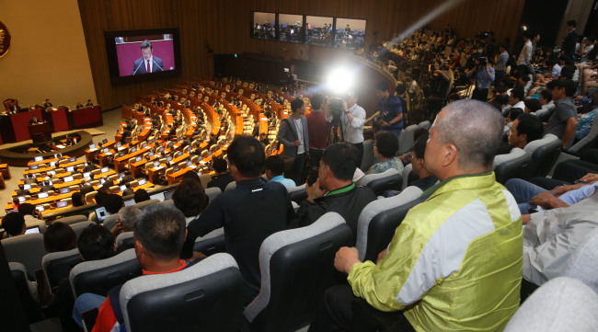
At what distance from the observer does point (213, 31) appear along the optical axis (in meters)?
19.6

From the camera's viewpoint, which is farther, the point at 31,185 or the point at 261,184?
the point at 31,185

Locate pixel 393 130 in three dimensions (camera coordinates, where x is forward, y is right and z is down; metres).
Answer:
(5.16, 1.33, -0.50)

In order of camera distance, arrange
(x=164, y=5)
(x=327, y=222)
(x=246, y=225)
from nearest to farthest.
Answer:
1. (x=327, y=222)
2. (x=246, y=225)
3. (x=164, y=5)

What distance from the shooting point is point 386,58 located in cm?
1304

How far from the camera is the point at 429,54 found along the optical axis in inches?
436

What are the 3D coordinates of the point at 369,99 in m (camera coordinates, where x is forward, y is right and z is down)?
(11.54, 2.21, -2.08)

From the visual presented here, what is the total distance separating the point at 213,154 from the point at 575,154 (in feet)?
24.4

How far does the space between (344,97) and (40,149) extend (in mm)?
10673

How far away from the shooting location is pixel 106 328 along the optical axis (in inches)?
58.5

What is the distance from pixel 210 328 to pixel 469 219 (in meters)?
1.05

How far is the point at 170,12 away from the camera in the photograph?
1733cm

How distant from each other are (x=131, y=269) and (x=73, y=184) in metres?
7.41

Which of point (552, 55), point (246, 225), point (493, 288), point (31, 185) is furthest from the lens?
point (552, 55)

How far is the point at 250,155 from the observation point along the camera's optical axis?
2059 millimetres

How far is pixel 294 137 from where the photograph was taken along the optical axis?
4688 mm

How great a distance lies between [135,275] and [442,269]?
1.62 meters

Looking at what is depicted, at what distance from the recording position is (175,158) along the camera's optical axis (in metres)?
9.26

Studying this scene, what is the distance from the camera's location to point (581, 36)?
11.2m

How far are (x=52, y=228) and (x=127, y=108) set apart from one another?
1330 centimetres

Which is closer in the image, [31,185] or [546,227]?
[546,227]

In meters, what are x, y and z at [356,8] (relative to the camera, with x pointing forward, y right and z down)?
(17.00, 2.66, -7.29)

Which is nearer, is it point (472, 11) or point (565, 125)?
point (565, 125)
